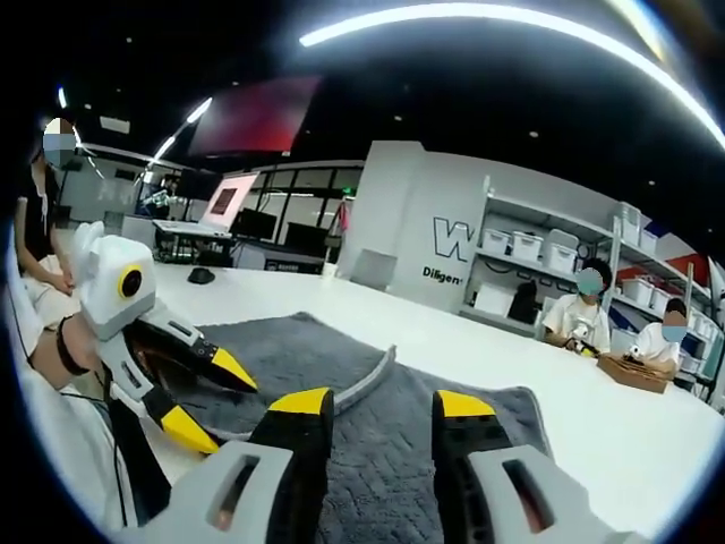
**I'd like the distance from the camera to the point at x=374, y=297. Answer in m.**
1.041 m

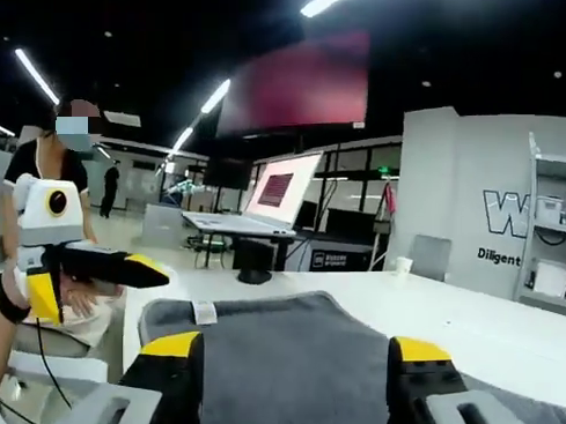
**I'd like the distance from the camera to the point at x=367, y=374. Answer in m.**
0.222 m

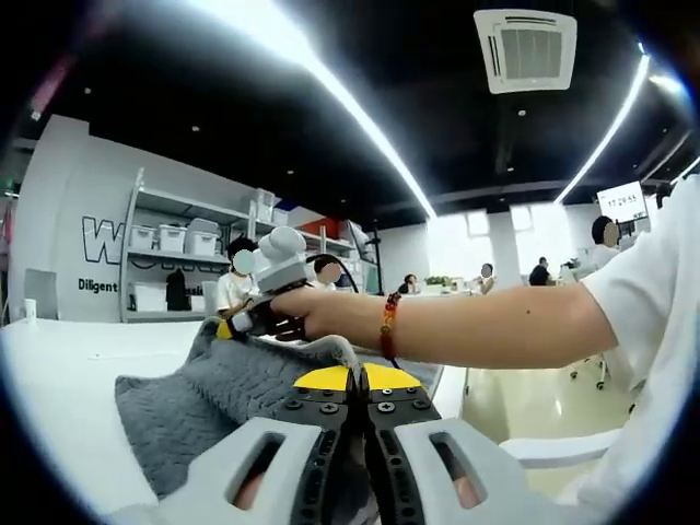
**I'd like the distance from the camera to the point at x=505, y=207. Answer in m.**
4.818 m

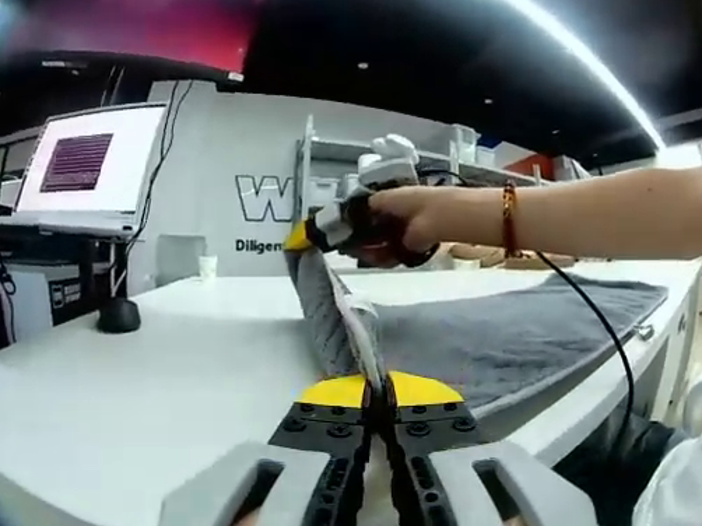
**I'd like the distance from the camera to the point at x=579, y=357. Answer in m.**
0.175 m

